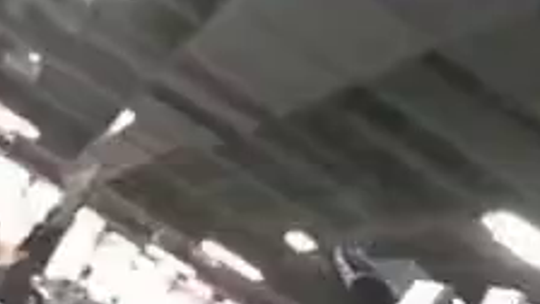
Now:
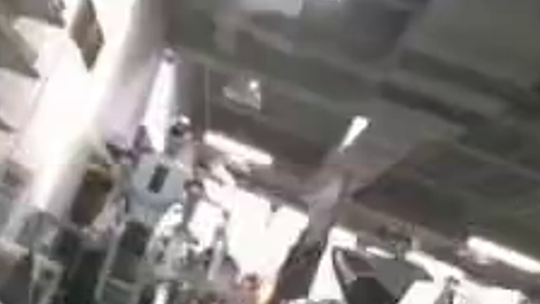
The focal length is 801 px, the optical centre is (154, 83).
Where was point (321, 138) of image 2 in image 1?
[89, 122]
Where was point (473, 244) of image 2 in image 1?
[206, 246]
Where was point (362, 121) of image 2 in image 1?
[130, 114]
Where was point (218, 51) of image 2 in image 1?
[5, 17]
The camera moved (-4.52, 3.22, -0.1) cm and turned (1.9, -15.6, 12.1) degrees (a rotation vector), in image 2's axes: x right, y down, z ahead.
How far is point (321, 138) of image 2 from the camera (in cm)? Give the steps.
Match in image 1: (89, 122)
Lens distortion: small
Corrected for the turn = (89, 122) rotated by (-1.9, 15.6, -12.1) degrees = (320, 139)
Parallax in x = 320 − 321 = -1 px, too small to triangulate
Estimated depth ≈ 919.8 cm
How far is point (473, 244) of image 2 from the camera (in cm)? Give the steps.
Match in image 1: (206, 246)
Lens distortion: small
Corrected for the turn = (206, 246) rotated by (-1.9, 15.6, -12.1) degrees = (474, 245)
Parallax in x = 474 − 473 = 1 px, too small to triangulate
Estimated depth ≈ 876.1 cm
